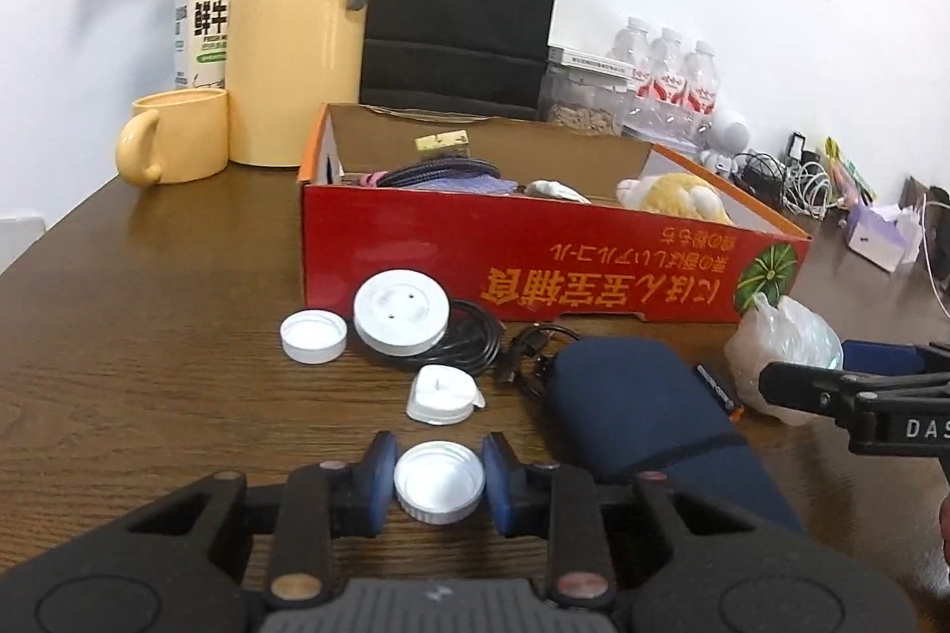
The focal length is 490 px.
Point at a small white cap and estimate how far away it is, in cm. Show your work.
Position in the image: (438, 479)
Edges: (439, 440), (439, 524)
Apparent size = 524 - 440 = 84 px
Real size ~ 2.7 cm
Distance from the camera = focal length * real size / apparent size = 490 * 2.7 / 84 = 15.8 cm
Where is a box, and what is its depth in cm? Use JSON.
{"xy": [526, 257], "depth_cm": 23.2}
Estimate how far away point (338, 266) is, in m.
0.22
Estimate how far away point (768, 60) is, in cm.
63.3
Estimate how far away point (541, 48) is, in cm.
52.3
